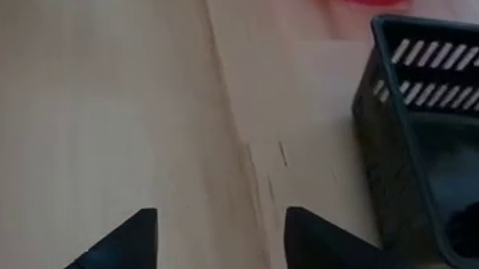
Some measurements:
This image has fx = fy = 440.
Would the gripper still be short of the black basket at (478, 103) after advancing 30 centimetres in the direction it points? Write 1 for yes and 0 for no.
0
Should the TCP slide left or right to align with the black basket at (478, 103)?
Right
